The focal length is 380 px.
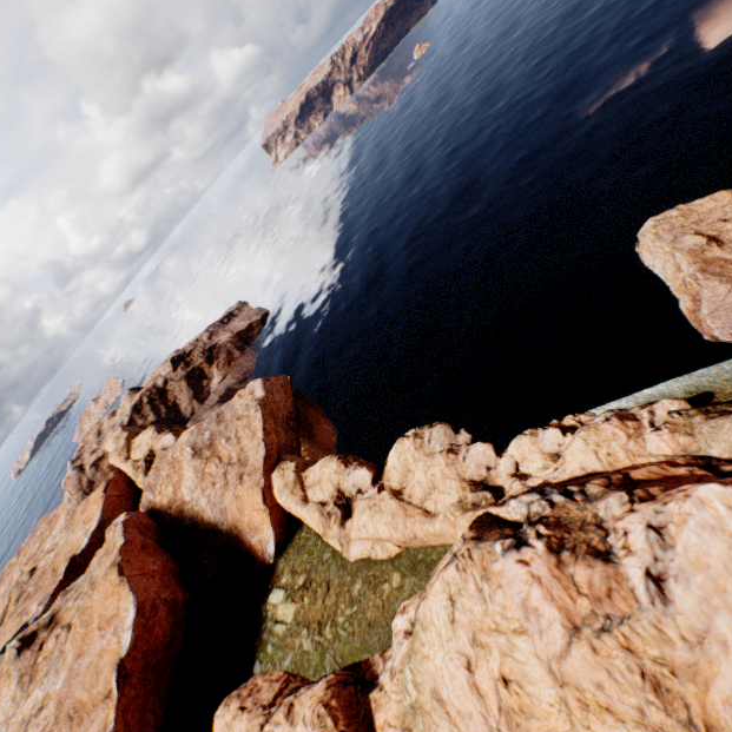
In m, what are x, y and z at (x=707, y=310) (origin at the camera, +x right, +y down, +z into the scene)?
(23.37, -3.81, 25.70)

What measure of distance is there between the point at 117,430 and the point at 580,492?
3200 inches

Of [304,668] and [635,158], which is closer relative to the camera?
[304,668]

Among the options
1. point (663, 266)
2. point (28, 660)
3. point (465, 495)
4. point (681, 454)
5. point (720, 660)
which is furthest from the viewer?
point (28, 660)

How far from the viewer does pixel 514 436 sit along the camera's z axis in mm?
30943

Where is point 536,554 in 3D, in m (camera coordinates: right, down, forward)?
(7.74, 8.54, 17.05)

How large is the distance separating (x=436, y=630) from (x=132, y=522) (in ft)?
151

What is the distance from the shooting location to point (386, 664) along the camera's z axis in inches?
894

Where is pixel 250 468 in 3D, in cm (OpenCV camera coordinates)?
(-1319, 1166, 4305)

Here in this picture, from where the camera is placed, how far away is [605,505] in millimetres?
17789

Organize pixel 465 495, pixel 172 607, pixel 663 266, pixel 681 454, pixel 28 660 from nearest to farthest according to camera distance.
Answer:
pixel 681 454 < pixel 465 495 < pixel 663 266 < pixel 172 607 < pixel 28 660

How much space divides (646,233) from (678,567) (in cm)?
2770

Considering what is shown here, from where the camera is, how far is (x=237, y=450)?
157 ft

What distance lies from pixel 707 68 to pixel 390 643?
202 feet

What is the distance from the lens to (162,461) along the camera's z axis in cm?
5543

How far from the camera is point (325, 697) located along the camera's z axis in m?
21.7

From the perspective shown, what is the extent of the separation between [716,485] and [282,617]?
32.2m

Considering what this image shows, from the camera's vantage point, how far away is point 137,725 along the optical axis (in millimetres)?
28518

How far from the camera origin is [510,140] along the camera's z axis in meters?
57.0

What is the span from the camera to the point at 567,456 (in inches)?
925

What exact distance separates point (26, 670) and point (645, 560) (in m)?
60.1

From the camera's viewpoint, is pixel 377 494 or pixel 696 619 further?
pixel 377 494

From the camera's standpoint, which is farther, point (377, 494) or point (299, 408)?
point (299, 408)
